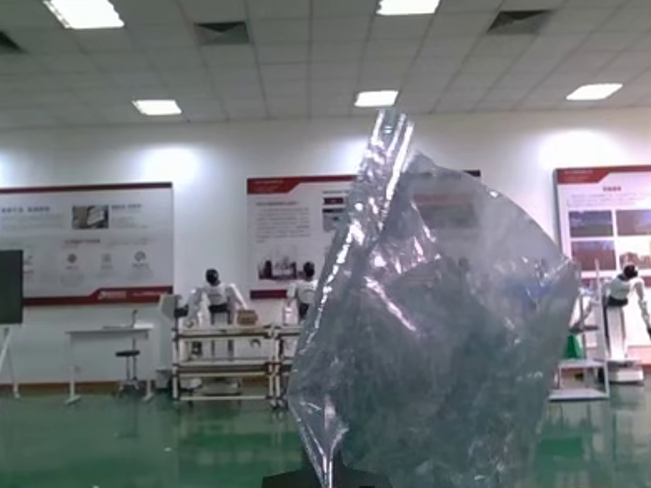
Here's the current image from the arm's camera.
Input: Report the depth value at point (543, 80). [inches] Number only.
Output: 311.6
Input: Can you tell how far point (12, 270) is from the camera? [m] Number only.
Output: 7.370
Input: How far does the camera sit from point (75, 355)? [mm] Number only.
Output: 8241
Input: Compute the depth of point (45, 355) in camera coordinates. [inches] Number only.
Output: 335.5
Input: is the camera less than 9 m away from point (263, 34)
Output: Yes.
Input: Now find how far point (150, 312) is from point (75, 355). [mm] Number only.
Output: 1089
